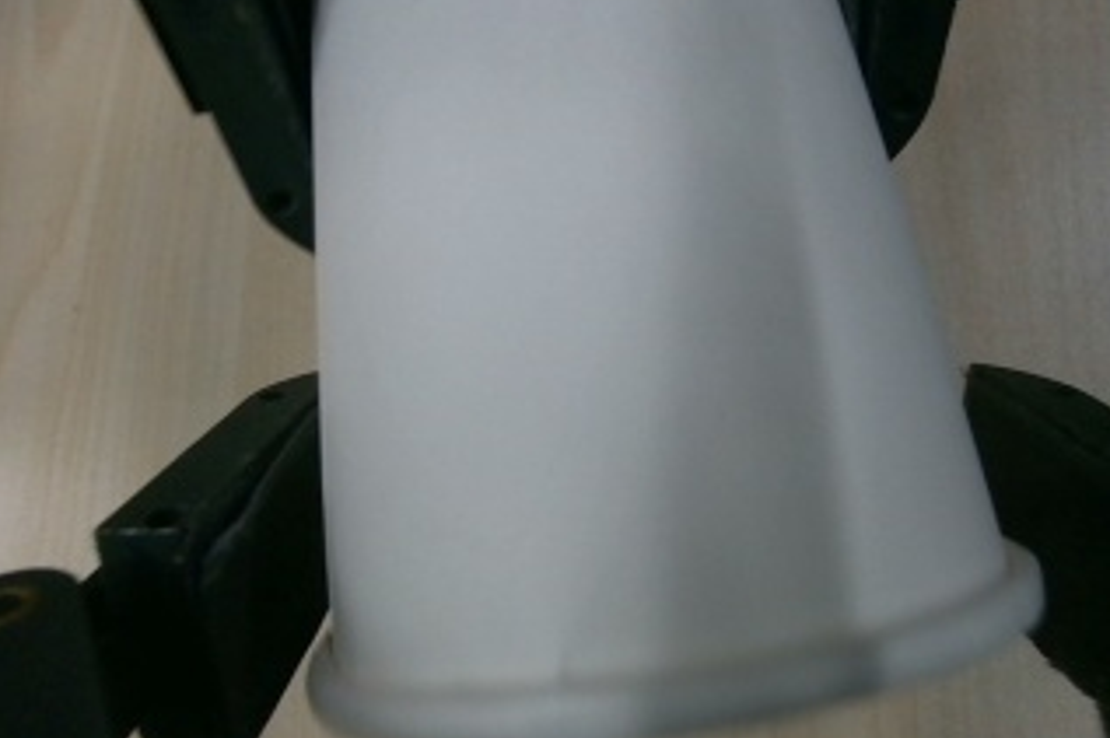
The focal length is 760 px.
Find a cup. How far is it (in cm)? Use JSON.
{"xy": [625, 320], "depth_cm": 5.9}
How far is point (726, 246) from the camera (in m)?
0.06
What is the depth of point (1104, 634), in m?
0.07
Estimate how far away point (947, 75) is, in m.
0.15
